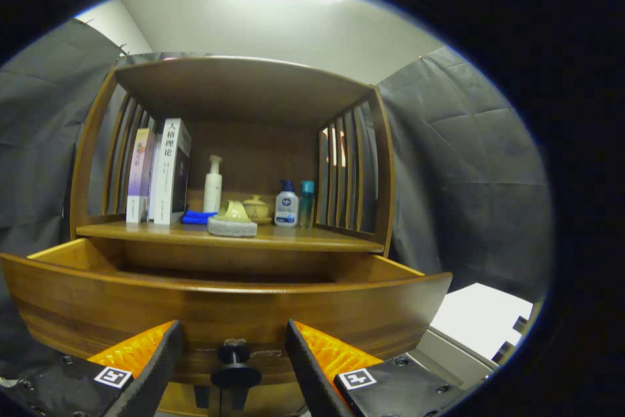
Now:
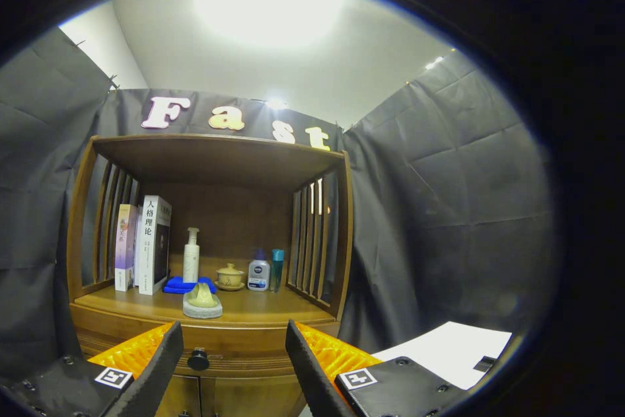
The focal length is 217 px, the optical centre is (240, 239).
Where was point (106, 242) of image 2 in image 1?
[118, 177]
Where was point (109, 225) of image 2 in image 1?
[122, 159]
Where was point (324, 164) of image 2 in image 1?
[354, 94]
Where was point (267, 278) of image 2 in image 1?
[297, 212]
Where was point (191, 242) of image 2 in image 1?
[214, 172]
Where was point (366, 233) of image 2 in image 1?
hidden
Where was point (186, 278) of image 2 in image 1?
[207, 209]
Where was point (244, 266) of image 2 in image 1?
[271, 200]
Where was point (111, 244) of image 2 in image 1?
[124, 177]
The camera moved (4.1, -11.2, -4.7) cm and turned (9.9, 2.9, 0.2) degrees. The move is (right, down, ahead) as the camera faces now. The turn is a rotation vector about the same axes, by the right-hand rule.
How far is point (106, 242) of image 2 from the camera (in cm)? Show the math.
Match in image 1: (118, 177)
Lens distortion: too large to triangulate
Depth ≈ 46.6 cm
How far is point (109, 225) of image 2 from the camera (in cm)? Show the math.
Match in image 1: (122, 159)
Lens distortion: too large to triangulate
Depth ≈ 47.3 cm
